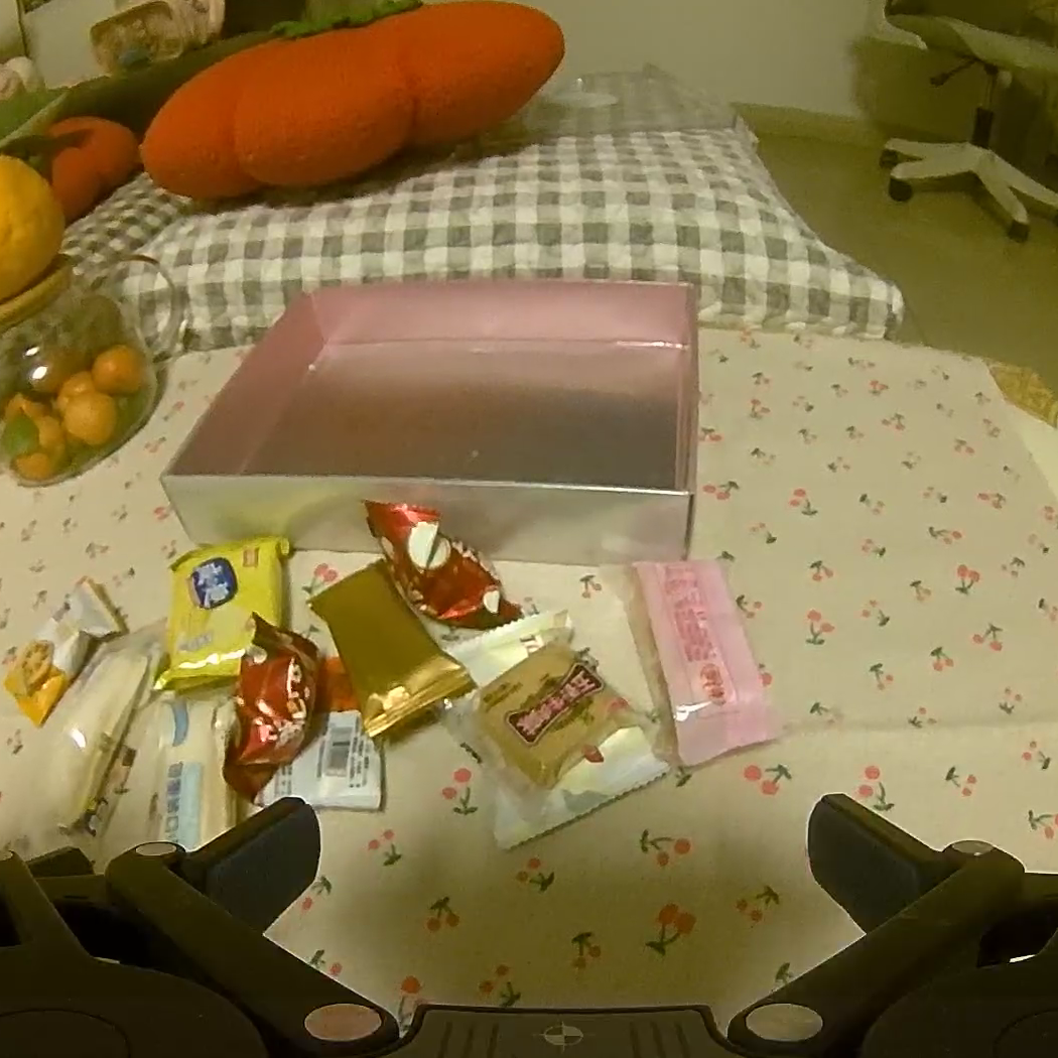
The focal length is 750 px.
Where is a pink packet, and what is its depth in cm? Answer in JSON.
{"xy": [699, 655], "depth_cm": 26.9}
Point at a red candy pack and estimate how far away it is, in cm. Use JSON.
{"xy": [437, 559], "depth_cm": 28.6}
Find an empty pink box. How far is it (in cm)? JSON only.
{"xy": [461, 327], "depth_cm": 45.7}
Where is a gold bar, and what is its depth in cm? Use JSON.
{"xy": [391, 655], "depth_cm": 27.7}
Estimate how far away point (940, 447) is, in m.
0.383
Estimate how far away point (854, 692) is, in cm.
28.6
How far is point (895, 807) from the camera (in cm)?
25.3
